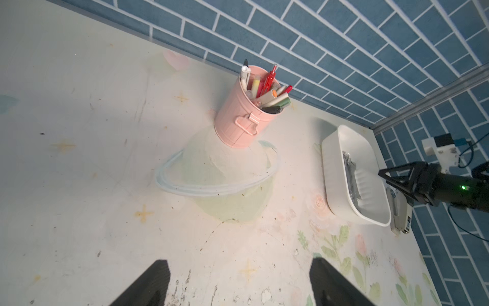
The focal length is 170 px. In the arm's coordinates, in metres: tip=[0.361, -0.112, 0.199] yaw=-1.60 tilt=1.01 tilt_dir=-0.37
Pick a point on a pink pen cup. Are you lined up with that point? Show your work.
Pink pen cup: at (238, 119)
Where the gripper would land if lowered straight down: (177, 254)
Gap right in the picture: about 0.057 m
Gap up in the picture: about 0.193 m
Picture right, in the arm's axes = (cos(yaw), sin(yaw)) = (cos(-1.60), sin(-1.60)) = (-0.029, -1.000)
Picture up, in the arm's axes = (-sin(yaw), cos(yaw)) = (1.000, -0.029)
Move = gap right * picture right + gap up * picture up = 0.057 * (-0.029, -1.000) + 0.193 * (1.000, -0.029) = (0.191, -0.063) m
New position = tip + move = (0.361, -0.112) + (0.191, -0.063) = (0.552, -0.175) m
Distance to move = sqrt(0.191^2 + (-0.063)^2) = 0.201 m
Lined up (within 0.02 m)? 0.201 >= 0.02, so no
